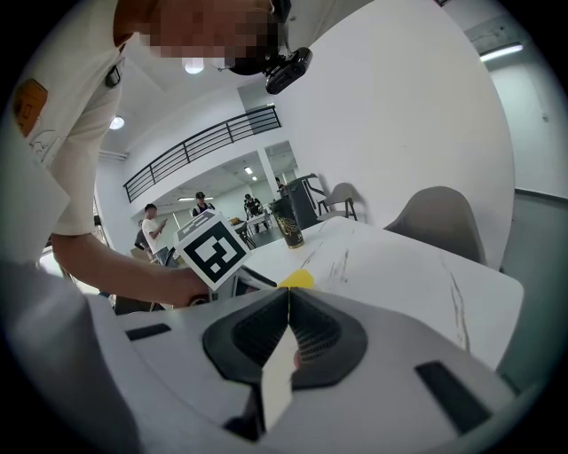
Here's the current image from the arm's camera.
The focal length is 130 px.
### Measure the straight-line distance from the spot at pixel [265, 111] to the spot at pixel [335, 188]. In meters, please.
3.8

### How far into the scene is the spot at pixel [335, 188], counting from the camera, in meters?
1.9

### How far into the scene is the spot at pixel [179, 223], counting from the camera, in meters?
6.0

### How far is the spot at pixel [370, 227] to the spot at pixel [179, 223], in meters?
8.2

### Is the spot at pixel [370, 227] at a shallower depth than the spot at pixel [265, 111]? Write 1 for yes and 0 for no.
1

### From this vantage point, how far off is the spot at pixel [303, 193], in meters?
2.3

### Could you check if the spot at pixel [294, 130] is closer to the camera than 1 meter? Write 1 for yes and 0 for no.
0

